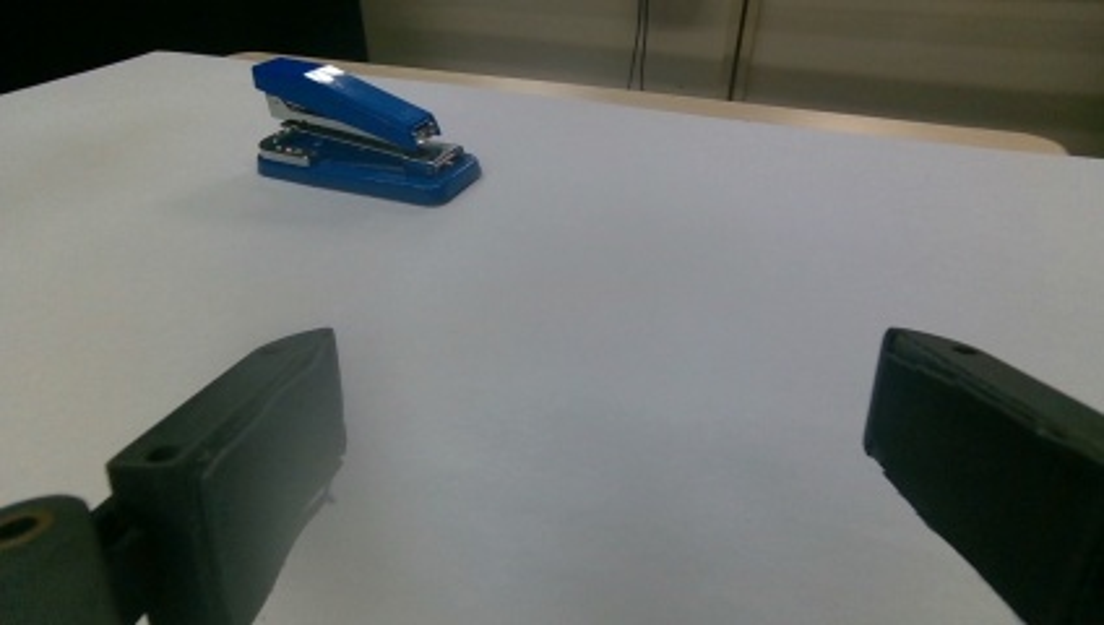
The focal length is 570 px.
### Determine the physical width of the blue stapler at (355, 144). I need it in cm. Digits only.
5.8

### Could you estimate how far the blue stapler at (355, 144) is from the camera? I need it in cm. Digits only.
31.1

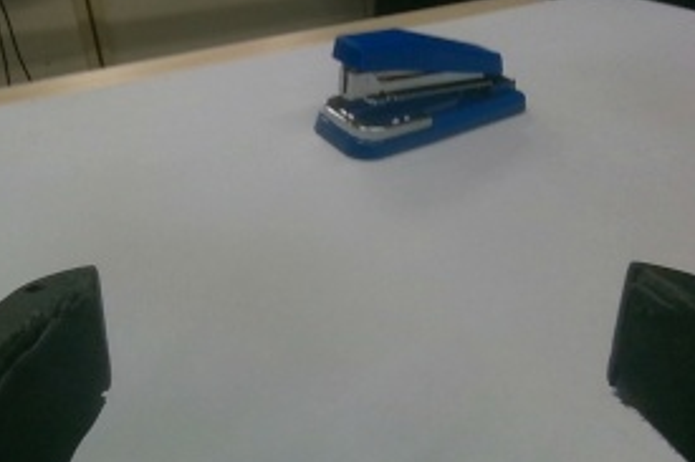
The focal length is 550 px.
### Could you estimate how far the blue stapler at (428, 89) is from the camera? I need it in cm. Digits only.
31.6

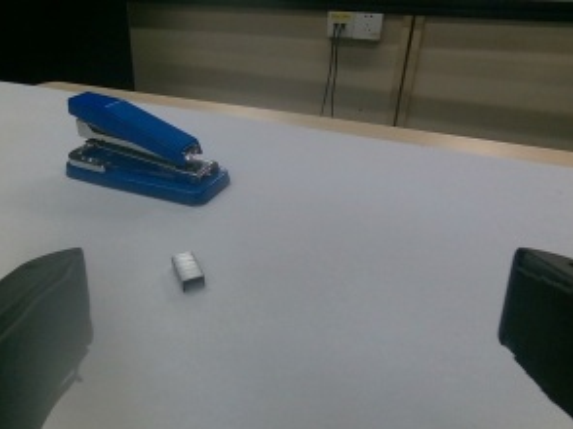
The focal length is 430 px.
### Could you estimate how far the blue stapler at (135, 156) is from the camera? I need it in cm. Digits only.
32.3

